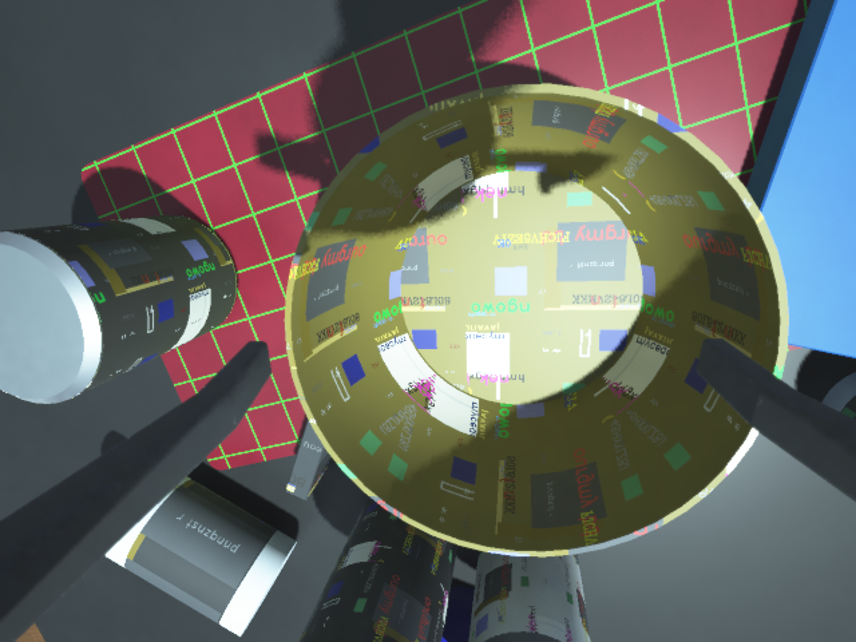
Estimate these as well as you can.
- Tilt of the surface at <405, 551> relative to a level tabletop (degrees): 90
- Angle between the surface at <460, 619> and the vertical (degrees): 0
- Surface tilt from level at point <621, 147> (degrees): 77
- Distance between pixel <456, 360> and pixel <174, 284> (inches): 6.0
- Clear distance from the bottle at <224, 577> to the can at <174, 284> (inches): 3.5
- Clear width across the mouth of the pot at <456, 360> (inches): 6.9
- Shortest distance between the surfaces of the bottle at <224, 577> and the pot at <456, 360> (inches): 5.1
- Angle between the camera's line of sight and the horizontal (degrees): 71
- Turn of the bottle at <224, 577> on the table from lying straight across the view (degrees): 28
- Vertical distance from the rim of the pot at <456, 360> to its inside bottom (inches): 3.7
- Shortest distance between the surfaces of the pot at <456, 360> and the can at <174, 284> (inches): 3.0
